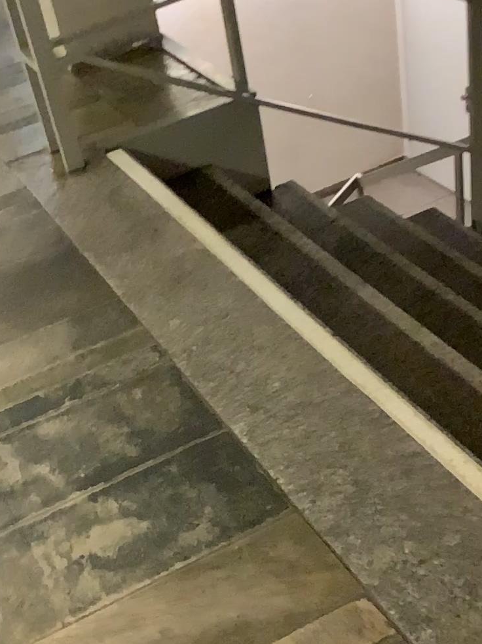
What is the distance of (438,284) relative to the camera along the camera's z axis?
300 cm

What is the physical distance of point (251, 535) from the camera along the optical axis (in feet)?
5.94

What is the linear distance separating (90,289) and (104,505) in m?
0.78

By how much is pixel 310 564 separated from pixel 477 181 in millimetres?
2406

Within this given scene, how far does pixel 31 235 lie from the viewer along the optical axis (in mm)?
2855

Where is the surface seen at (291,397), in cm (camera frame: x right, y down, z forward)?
(10, 15, 210)

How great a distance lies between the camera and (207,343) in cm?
230

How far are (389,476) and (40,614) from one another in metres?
0.66

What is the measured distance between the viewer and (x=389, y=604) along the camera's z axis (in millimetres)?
1634

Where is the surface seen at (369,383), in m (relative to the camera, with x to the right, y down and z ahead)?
(0.26, 0.12, 2.10)

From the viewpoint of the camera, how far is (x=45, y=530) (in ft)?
6.22

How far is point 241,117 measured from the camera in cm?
355

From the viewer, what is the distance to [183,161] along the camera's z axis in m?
3.37

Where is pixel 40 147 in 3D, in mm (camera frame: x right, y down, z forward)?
(-634, -552, 3308)

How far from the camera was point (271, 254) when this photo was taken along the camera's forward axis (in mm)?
2797
